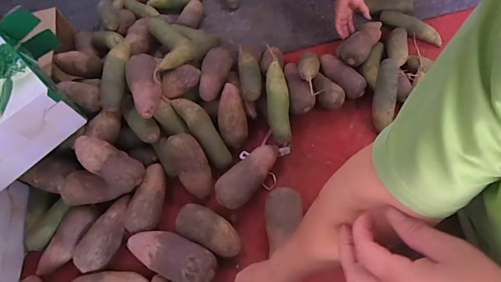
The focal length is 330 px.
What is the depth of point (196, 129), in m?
0.79
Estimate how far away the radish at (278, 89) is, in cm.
81.1
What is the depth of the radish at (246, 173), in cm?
74.7
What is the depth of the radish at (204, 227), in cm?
69.4
